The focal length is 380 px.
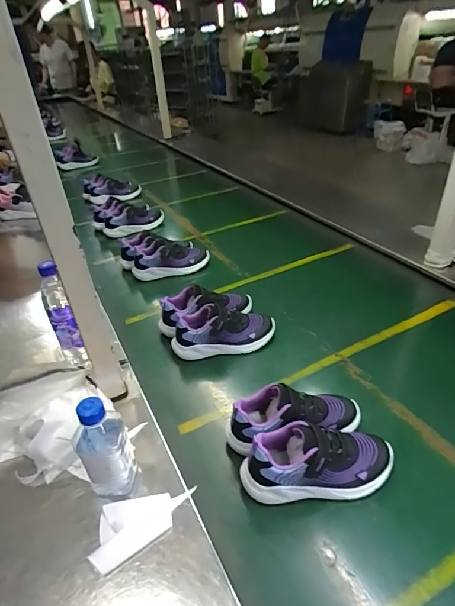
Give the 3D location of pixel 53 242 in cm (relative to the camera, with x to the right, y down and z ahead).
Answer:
(-22.8, -7.9, 49.2)

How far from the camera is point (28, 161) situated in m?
0.430

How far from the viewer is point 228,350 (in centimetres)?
77.4

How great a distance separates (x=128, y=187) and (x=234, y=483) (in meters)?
1.241

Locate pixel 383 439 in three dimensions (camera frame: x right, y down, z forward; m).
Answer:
(0.234, 0.205, 0.565)

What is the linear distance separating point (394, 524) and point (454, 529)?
0.238 ft

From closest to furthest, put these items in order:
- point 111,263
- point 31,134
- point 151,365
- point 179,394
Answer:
point 31,134 < point 179,394 < point 151,365 < point 111,263

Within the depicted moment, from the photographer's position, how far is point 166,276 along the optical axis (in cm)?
103.5

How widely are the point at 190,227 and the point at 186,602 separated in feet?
3.482

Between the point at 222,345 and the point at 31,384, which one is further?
the point at 222,345

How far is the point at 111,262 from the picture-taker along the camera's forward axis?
1.106m

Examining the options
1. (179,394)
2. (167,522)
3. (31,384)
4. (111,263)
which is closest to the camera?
(167,522)

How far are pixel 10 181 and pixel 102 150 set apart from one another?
2.980ft

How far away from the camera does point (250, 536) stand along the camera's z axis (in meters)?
0.516

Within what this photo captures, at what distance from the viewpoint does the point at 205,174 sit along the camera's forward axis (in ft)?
5.526

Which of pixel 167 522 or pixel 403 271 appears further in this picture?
pixel 403 271

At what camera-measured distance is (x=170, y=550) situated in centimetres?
46.4

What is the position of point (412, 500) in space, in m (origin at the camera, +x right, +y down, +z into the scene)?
(0.255, 0.273, 0.518)

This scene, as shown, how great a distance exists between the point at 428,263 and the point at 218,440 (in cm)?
69.3

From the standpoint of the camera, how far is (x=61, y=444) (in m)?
0.562

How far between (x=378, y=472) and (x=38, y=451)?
49.4cm

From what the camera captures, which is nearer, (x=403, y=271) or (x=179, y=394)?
(x=179, y=394)

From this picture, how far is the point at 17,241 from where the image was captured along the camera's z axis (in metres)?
1.306
